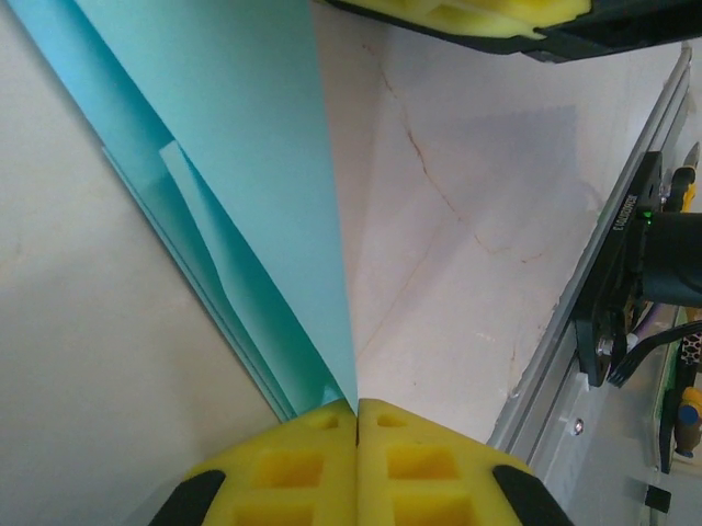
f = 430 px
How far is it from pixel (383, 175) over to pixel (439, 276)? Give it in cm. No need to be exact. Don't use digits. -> four centimetres
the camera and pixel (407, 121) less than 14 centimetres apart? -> yes
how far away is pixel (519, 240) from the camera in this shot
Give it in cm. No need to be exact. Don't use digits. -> seventeen centimetres
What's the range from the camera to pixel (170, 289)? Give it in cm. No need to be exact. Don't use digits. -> seven centimetres
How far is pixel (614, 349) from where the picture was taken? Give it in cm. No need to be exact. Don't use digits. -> twenty-six centimetres
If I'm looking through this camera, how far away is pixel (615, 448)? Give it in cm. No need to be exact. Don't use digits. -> thirty-nine centimetres
